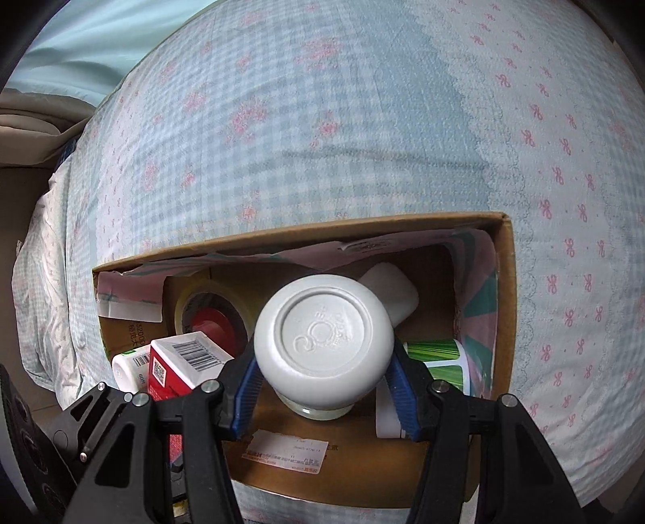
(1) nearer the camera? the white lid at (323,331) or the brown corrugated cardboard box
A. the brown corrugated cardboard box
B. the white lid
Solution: B. the white lid
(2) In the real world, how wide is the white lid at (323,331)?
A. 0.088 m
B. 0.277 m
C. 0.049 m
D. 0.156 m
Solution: C. 0.049 m
